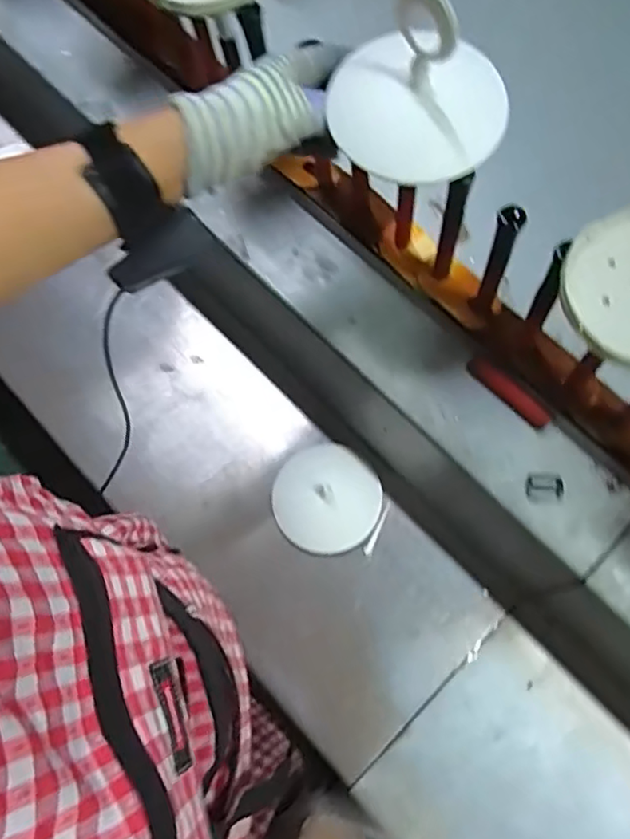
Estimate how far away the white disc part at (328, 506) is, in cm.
70.0
